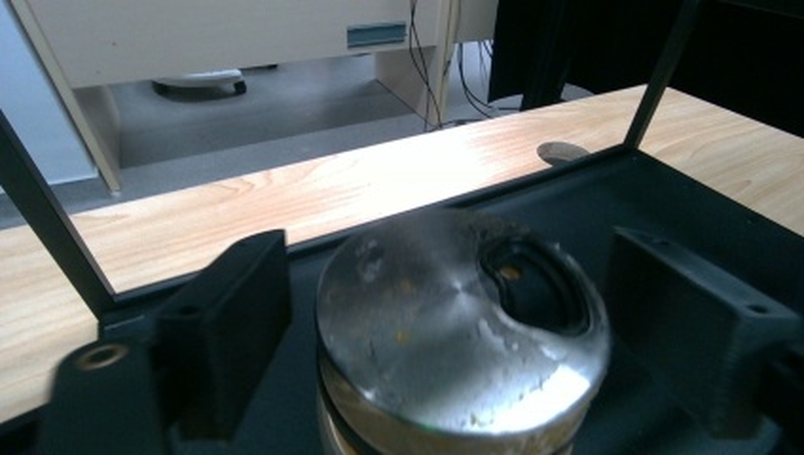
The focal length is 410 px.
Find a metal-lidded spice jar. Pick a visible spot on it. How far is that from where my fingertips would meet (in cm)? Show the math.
Where the fingertips would meet: at (437, 255), depth ~ 11.4 cm
Metal-lidded spice jar: at (456, 323), depth ~ 7.6 cm
Ahead = object depth - fingertip depth = 7.6 - 11.4 = -3.8 cm
Right of the fingertips ~ 0.0 cm
Down from the fingertips ~ 1.0 cm
Distance = sqrt(ahead**2 + right**2 + down**2) = sqrt((-3.8)**2 + 0.0**2 + 1.0**2) = 3.9 cm
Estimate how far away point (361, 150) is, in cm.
37.4
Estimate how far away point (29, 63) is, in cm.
107.2
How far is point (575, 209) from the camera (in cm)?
30.4
